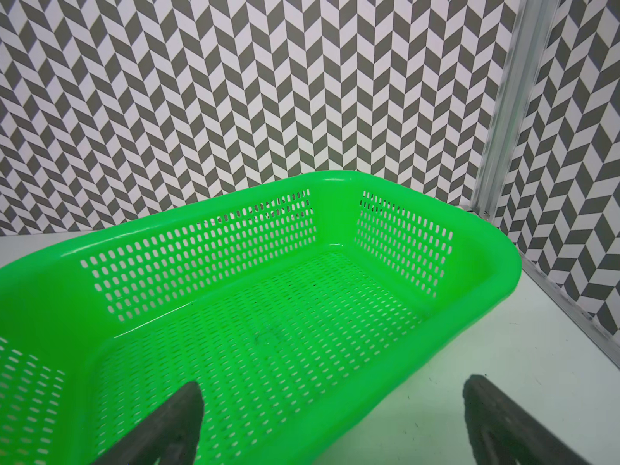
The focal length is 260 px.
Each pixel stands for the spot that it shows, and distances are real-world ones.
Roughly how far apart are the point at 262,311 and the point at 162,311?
0.368 ft

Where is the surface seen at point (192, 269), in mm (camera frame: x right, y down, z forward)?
(-132, 40, 292)

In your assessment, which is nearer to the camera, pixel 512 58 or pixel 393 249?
pixel 393 249

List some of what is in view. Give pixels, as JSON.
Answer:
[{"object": "green mesh basket", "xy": [208, 209]}]

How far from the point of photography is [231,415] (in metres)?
0.207

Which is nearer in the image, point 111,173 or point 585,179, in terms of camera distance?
point 585,179

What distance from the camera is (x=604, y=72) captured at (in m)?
0.272

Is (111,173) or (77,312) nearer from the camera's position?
(77,312)

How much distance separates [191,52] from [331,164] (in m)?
0.248

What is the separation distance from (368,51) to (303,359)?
1.240ft

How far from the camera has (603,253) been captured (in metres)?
0.284

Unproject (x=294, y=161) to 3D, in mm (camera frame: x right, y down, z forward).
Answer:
(-25, -111, 441)

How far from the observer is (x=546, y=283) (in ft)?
1.157

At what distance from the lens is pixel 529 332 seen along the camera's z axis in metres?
0.282

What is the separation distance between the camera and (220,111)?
1.326 feet

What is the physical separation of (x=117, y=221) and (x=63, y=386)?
13.60 inches

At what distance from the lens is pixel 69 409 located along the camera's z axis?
0.696 feet

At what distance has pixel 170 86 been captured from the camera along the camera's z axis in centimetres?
38.8
